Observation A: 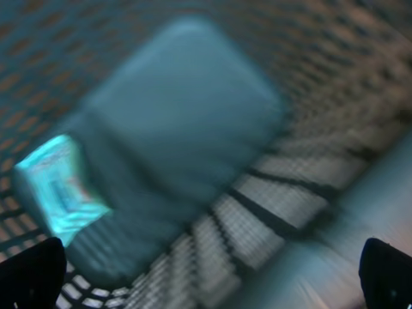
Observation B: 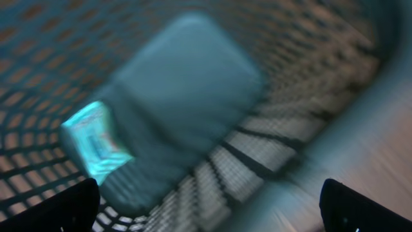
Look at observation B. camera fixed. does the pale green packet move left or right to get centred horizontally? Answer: right
